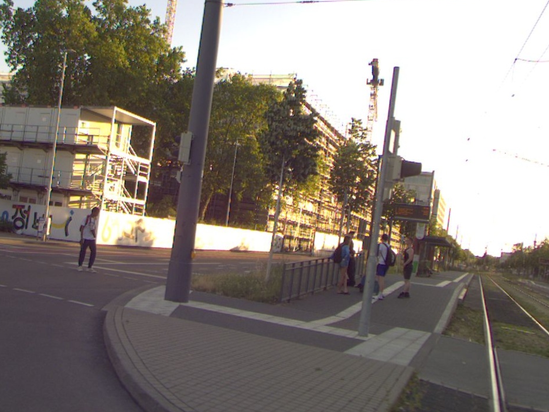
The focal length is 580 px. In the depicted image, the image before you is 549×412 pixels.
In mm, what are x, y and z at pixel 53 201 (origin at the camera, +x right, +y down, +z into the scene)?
(-15112, -286, 38006)

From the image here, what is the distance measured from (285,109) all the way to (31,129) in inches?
1160

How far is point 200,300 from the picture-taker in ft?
41.6

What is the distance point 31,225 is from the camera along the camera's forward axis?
1423 inches

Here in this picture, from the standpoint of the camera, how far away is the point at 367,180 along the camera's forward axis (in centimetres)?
2550

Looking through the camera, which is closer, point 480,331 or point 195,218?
point 195,218

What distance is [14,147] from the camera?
129 feet

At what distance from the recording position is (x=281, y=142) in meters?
15.3

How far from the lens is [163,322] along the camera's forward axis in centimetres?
833

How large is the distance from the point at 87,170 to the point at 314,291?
89.7 feet

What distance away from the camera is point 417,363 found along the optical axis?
8.42 metres

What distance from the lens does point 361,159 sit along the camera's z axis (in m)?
25.2

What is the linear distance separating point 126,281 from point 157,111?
138 ft

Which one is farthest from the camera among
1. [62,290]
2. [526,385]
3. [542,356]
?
[542,356]

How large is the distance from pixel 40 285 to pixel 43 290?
866 millimetres

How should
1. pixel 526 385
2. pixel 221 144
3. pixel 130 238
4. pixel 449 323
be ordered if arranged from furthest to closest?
pixel 221 144, pixel 130 238, pixel 449 323, pixel 526 385

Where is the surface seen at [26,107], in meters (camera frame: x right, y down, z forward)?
(-21.48, -8.26, 48.11)

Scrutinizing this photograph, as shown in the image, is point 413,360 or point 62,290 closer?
point 413,360

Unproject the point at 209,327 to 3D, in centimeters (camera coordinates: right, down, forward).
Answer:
(-104, 185, 905)

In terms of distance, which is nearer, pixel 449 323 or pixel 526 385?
pixel 526 385

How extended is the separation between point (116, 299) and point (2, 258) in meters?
8.89

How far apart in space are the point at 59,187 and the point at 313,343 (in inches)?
1297

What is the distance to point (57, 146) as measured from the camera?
3763cm
